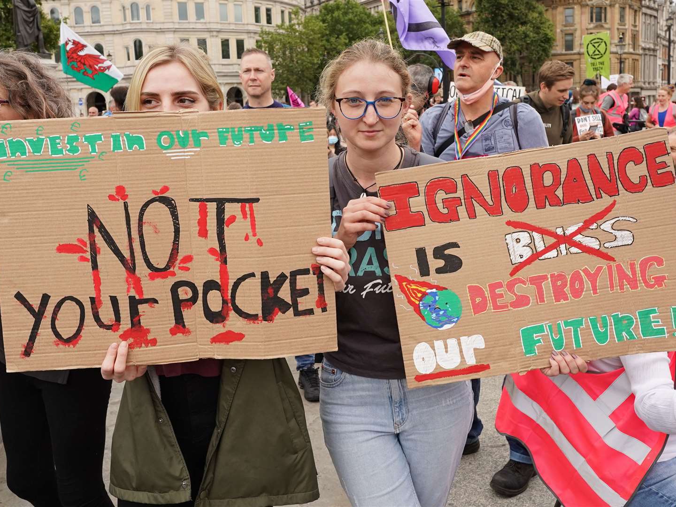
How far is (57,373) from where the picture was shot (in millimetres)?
1941

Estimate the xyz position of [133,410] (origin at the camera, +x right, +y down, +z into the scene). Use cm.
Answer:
(-60, 46, 175)

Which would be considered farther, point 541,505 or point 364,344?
point 541,505

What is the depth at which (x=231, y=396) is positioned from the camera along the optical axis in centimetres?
177

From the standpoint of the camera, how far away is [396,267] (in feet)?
5.76

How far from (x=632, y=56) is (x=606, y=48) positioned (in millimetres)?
66854

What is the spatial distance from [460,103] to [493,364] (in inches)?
76.3

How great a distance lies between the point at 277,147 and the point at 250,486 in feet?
3.26

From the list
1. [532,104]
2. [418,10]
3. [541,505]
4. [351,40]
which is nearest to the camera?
[541,505]

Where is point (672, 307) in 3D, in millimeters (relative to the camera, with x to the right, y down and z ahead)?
(994, 160, 1807)

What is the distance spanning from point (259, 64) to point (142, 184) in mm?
3494

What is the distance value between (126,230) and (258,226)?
0.36 meters

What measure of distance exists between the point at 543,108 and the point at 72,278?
14.2 feet

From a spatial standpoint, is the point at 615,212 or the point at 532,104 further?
the point at 532,104

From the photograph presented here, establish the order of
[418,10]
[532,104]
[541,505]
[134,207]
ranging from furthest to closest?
[532,104] > [418,10] > [541,505] > [134,207]

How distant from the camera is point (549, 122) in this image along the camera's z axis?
5010 mm

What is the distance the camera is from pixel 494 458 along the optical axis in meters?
3.24

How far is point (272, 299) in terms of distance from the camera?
167 centimetres

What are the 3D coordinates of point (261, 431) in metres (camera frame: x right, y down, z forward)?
(-0.23, 0.53, 1.77)

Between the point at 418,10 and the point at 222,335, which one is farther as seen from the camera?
the point at 418,10

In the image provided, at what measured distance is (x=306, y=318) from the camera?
1689 mm

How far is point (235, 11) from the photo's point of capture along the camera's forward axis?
212ft

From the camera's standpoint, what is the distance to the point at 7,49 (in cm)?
227
